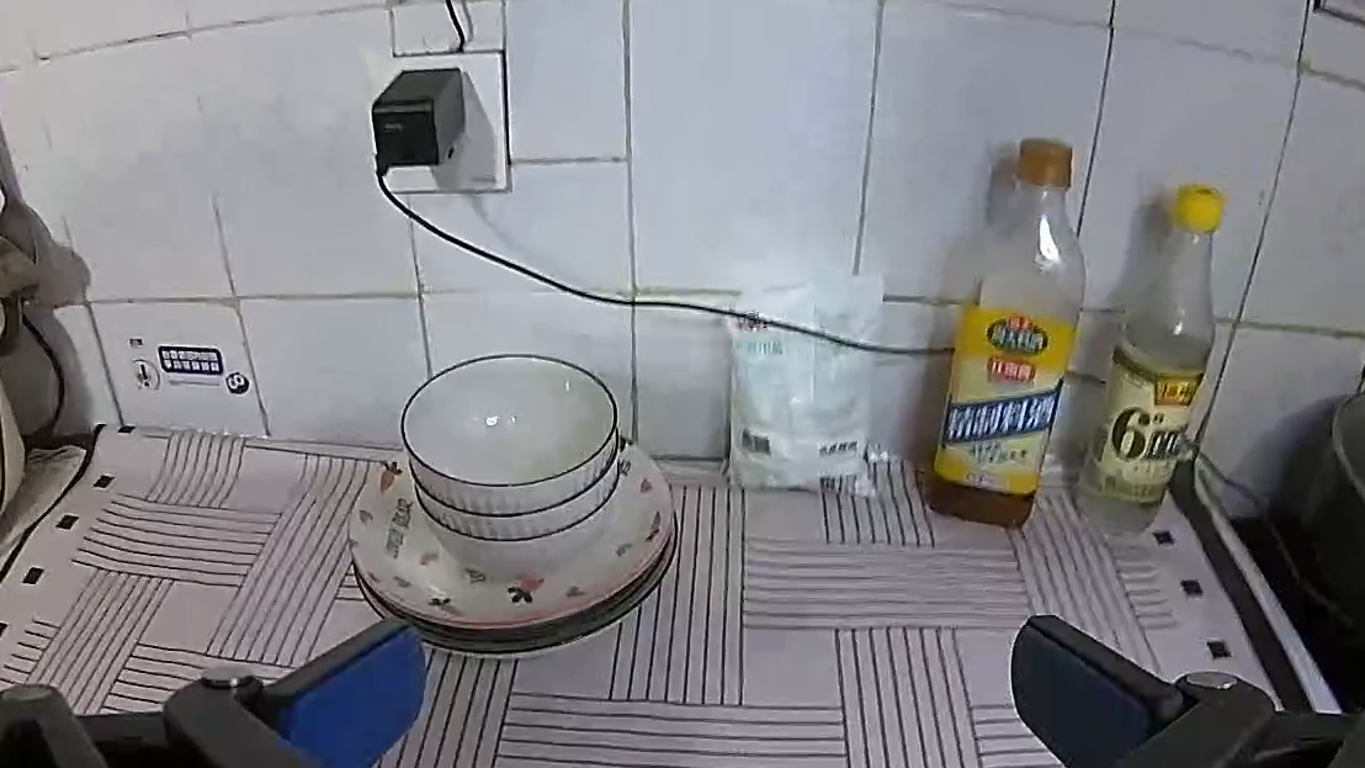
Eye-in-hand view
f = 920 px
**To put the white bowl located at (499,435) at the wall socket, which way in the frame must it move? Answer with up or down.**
Up

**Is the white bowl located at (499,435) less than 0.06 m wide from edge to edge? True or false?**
False

